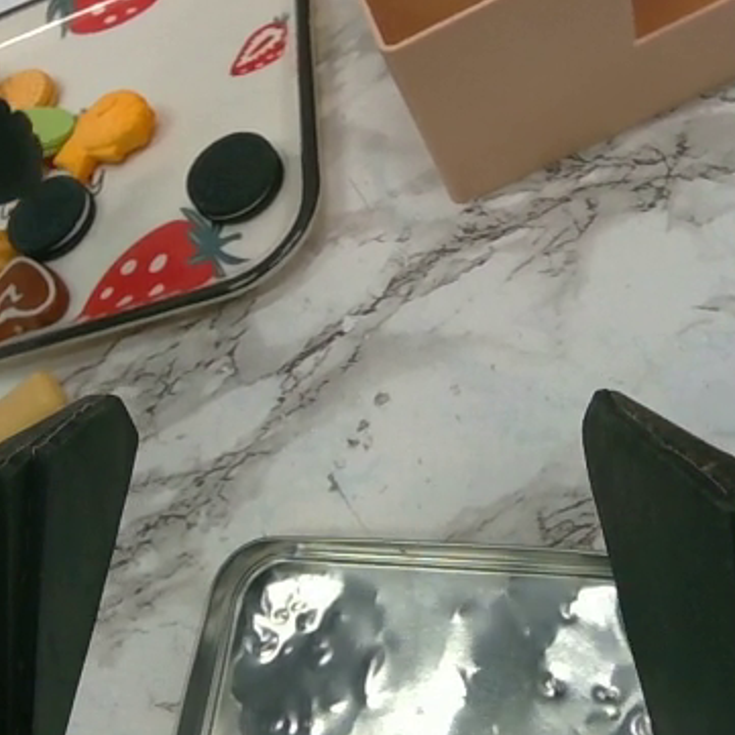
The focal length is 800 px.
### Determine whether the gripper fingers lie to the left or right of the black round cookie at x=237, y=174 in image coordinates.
Right

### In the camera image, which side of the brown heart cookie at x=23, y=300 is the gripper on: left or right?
Right

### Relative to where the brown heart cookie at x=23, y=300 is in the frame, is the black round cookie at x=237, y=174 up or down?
Up

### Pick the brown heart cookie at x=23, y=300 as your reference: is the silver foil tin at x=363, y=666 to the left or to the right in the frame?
Right

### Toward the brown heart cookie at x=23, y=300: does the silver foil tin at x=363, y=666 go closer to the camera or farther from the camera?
Farther

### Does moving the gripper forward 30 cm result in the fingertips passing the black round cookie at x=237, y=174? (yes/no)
Yes

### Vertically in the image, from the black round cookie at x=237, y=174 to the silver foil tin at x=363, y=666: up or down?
Down

